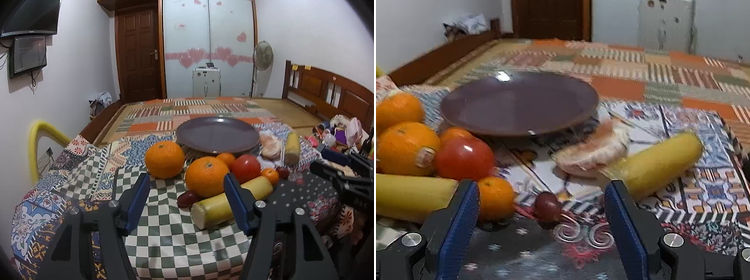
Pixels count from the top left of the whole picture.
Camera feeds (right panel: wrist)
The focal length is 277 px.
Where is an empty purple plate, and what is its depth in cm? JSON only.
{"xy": [519, 102], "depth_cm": 35.6}
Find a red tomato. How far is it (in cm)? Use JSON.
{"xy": [464, 157], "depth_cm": 20.5}
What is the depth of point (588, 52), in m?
1.206
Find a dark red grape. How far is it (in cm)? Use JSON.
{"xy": [546, 204], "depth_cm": 19.0}
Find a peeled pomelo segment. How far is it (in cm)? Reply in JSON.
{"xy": [592, 147], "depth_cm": 24.2}
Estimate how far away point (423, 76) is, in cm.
94.7
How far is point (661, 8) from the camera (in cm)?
151.5
